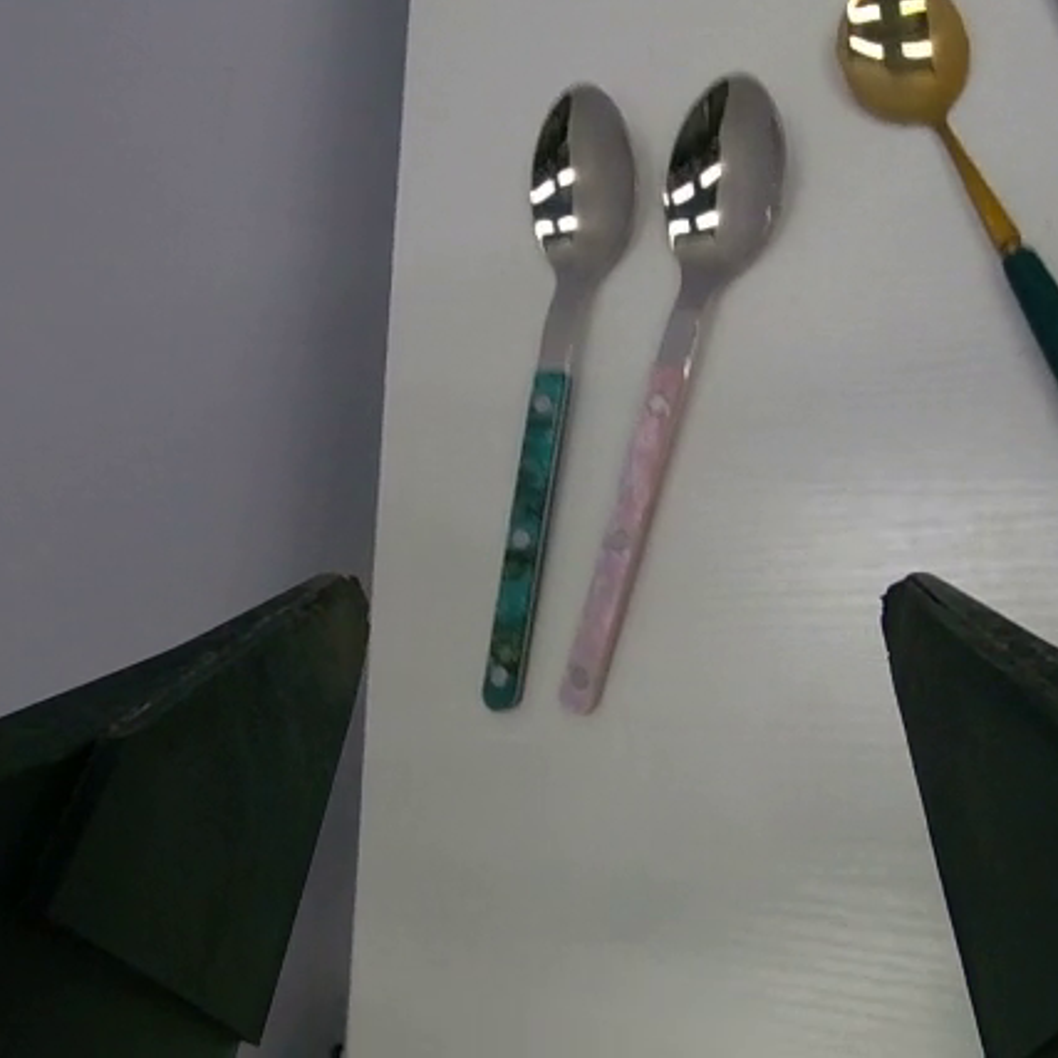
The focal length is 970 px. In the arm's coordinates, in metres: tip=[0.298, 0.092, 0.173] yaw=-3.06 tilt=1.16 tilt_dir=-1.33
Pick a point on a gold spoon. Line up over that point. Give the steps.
Gold spoon: at (900, 30)
Where the gripper would land: (826, 646)
Offset right in the image ≈ 0.039 m
Offset up in the image ≈ 0.185 m
Image right, in the arm's axes = (cos(yaw), sin(yaw)) = (cos(-3.06), sin(-3.06)) = (-0.997, -0.082)
Image up, in the arm's axes = (-sin(yaw), cos(yaw)) = (0.082, -0.997)
Move = offset right · image right + offset up · image up = 0.039 · (-0.997, -0.082) + 0.185 · (0.082, -0.997) = (-0.024, -0.188) m
New position = tip + move = (0.298, 0.092) + (-0.024, -0.188) = (0.274, -0.096) m
Distance to move = √((-0.024)² + (-0.188)²) = 0.190 m
Lined up to begin with (within 0.02 m)? 0.190 ≥ 0.02, so no
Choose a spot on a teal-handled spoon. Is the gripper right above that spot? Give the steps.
Teal-handled spoon: at (581, 189)
Where the gripper would land: (826, 646)
Offset right in the image ≈ -0.068 m
Offset up in the image ≈ 0.152 m
Image right, in the arm's axes = (cos(yaw), sin(yaw)) = (cos(-3.06), sin(-3.06)) = (-0.997, -0.082)
Image up, in the arm's axes = (-sin(yaw), cos(yaw)) = (0.082, -0.997)
Move = offset right · image right + offset up · image up = -0.068 · (-0.997, -0.082) + 0.152 · (0.082, -0.997) = (0.080, -0.146) m
New position = tip + move = (0.298, 0.092) + (0.080, -0.146) = (0.378, -0.054) m
Distance to move = √(0.080² + (-0.146)²) = 0.166 m
Lined up (within 0.02 m)? 0.166 ≥ 0.02, so no
